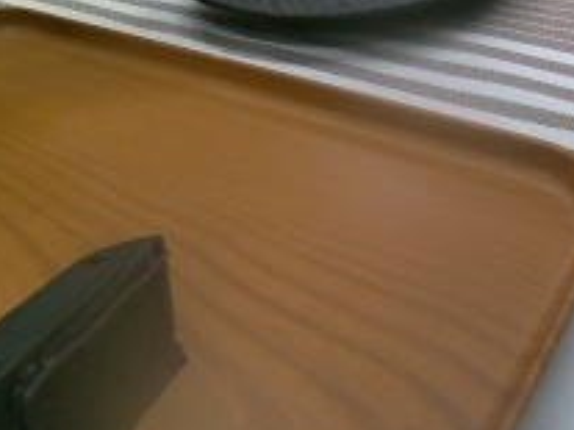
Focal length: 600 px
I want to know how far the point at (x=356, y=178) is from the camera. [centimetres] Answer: 22.0 cm
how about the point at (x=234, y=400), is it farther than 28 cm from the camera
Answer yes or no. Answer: No
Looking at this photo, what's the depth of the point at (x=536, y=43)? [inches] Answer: 11.2 in
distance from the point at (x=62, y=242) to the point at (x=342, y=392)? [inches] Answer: 4.6 in
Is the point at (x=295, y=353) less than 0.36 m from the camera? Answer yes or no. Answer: Yes
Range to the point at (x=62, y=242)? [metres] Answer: 0.220 m
